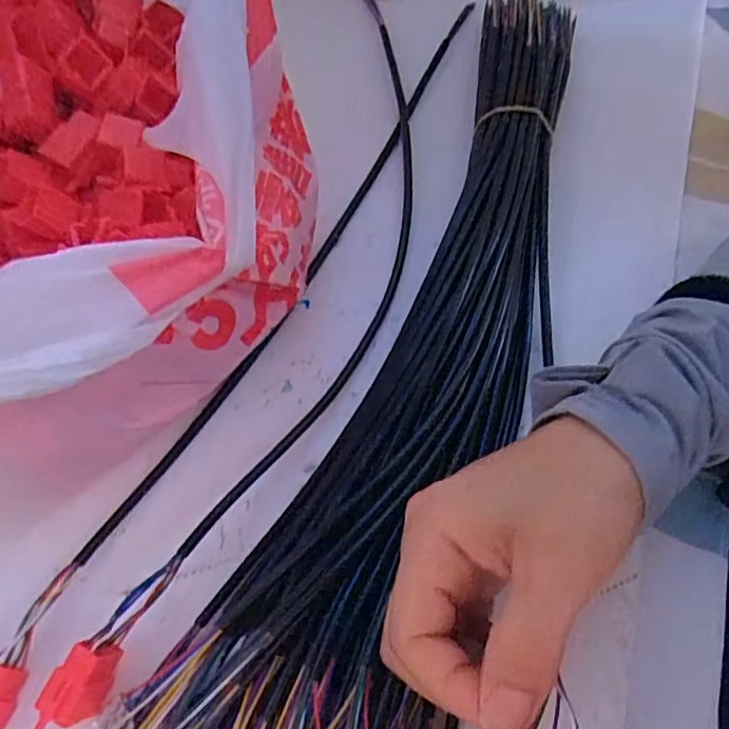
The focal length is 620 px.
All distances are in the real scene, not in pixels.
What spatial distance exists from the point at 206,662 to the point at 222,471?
99 mm

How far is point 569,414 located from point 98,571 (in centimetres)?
22.6

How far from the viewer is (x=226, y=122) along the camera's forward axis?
0.273 metres

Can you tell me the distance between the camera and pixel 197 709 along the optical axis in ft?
0.741

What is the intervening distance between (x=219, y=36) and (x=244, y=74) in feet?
0.052

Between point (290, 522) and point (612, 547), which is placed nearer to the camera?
point (612, 547)

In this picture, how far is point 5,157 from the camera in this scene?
0.325 metres

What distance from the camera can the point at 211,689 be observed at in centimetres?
22.7

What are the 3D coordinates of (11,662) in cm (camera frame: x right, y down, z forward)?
(-15.0, 12.9, 27.0)

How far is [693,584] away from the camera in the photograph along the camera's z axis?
25.6cm

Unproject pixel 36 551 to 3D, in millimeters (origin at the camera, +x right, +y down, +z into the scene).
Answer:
(-148, 86, 291)

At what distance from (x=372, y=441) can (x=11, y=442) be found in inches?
5.97

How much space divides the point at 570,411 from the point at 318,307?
0.181 metres

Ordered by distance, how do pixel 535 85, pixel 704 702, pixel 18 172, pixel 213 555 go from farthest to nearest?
pixel 535 85, pixel 18 172, pixel 213 555, pixel 704 702

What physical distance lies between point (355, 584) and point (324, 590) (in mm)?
12

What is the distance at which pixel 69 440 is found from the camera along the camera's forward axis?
284 mm

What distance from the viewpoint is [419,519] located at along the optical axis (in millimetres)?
188

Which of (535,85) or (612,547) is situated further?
(535,85)

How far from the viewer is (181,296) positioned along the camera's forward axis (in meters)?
0.248

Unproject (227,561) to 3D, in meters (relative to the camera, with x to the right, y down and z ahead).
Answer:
(-0.063, 0.092, 0.285)

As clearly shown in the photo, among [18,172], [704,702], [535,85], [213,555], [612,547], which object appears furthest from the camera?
[535,85]

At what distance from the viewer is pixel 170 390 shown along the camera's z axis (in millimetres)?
299

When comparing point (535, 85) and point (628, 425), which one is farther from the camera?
point (535, 85)
